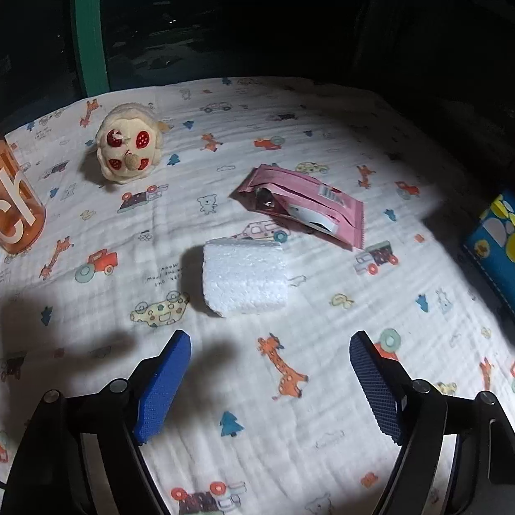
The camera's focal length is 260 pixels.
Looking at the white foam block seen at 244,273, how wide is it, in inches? 2.4 inches
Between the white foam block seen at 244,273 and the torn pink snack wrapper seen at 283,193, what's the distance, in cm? 9.5 centimetres
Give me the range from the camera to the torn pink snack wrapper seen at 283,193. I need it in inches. 9.2 inches
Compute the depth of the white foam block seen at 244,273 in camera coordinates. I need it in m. 0.181 metres
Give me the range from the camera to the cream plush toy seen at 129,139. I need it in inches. 7.9 inches
